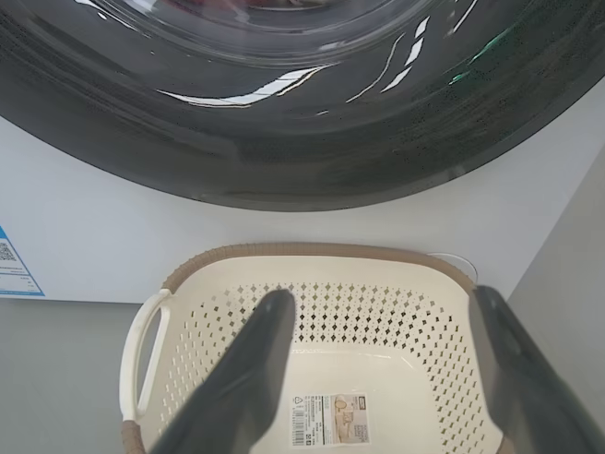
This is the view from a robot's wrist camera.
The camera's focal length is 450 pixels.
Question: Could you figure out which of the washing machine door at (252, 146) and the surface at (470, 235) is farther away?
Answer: the surface at (470, 235)

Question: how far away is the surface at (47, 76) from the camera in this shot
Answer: 311 millimetres

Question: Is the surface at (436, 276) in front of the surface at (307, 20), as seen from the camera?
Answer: no

